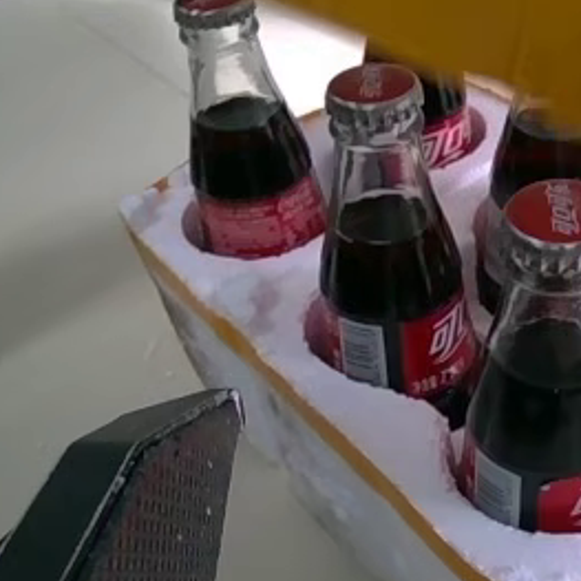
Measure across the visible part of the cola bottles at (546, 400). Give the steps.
Actual size ≈ 8.7 cm
Opposite edges: (546, 182), (546, 531)
Apparent size = 531 − 182 = 349 px
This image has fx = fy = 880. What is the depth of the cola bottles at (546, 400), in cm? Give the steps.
Distance from the camera = focal length × actual size ÷ apparent size = 880 × 8.7 ÷ 349 = 21.9 cm
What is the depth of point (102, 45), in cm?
65.2
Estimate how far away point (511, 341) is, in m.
0.203
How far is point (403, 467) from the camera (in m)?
0.242
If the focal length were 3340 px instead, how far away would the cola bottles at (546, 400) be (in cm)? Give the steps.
Distance from the camera = focal length × actual size ÷ apparent size = 3340 × 8.7 ÷ 349 = 83.3 cm
